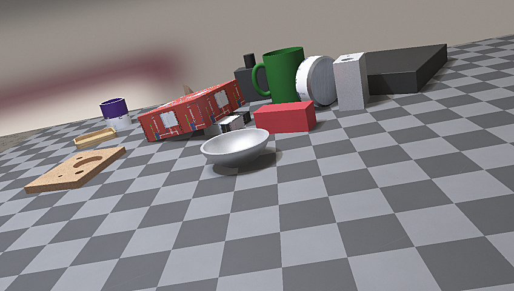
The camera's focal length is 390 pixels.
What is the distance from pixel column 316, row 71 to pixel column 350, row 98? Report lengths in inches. 3
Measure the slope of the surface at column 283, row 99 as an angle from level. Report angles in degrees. 87
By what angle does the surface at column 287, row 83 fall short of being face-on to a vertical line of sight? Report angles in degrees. 89
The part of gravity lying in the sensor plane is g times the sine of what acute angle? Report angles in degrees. 71
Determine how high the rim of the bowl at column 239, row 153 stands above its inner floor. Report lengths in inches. 1
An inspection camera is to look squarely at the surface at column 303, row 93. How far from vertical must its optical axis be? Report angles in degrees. 78
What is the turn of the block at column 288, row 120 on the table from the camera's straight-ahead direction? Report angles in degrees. 62
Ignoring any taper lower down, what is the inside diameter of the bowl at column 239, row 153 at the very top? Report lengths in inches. 3
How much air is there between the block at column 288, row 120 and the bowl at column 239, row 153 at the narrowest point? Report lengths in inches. 2
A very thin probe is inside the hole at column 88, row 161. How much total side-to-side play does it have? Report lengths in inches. 2
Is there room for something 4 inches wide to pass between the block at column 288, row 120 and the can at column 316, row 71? Nope
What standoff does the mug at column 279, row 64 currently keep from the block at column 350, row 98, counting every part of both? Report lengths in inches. 3
